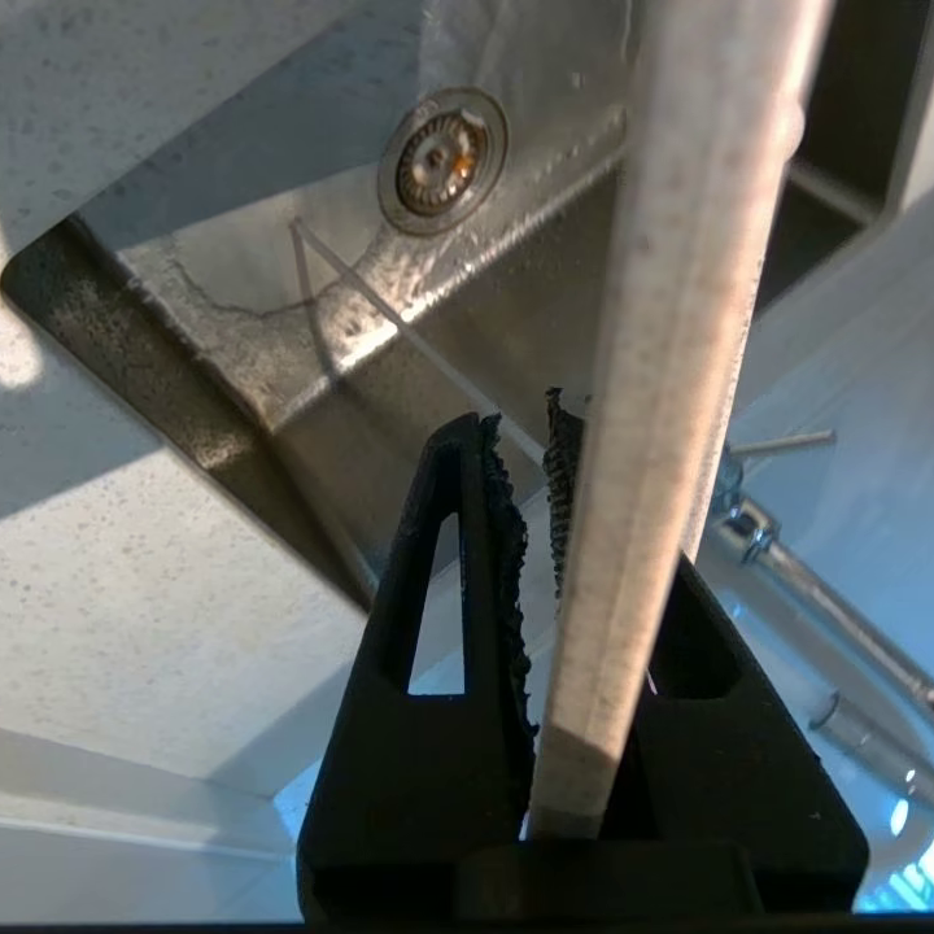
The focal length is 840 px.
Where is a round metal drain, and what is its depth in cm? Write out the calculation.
Location: (448, 147)
Edge pixels: (401, 229), (483, 95)
Span in pixels = √((483 − 401)² + (229 − 95)²) = 157 px
Actual span ≈ 11.3 cm
Depth = focal length × actual span ÷ span in pixels = 840 × 11.3 ÷ 157 = 60.5 cm
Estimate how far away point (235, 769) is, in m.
0.588
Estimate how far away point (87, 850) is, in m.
0.449
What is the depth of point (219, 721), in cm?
53.0
